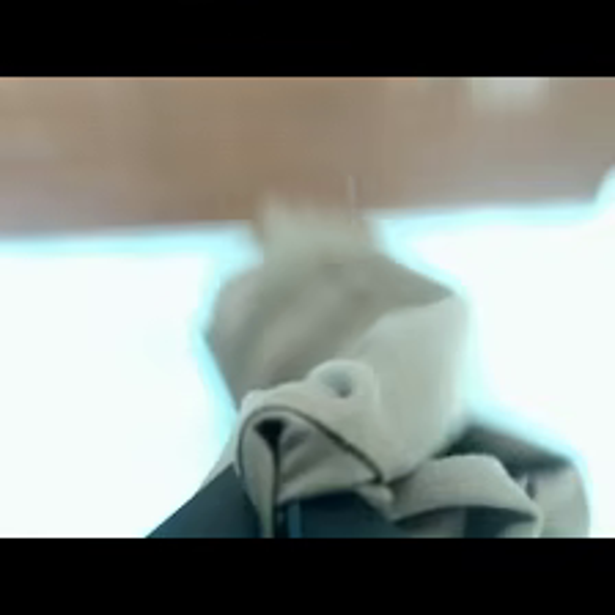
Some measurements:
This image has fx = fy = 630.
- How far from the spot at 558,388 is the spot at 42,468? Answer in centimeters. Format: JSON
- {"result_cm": 39.9}
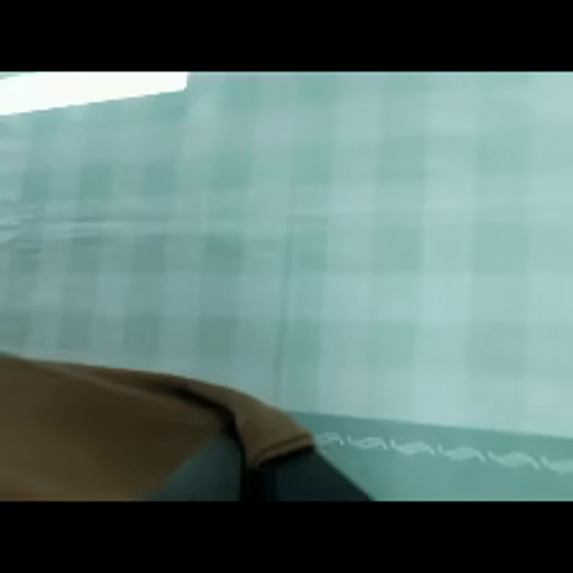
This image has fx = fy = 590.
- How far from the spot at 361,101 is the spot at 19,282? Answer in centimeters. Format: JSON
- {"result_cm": 39.6}
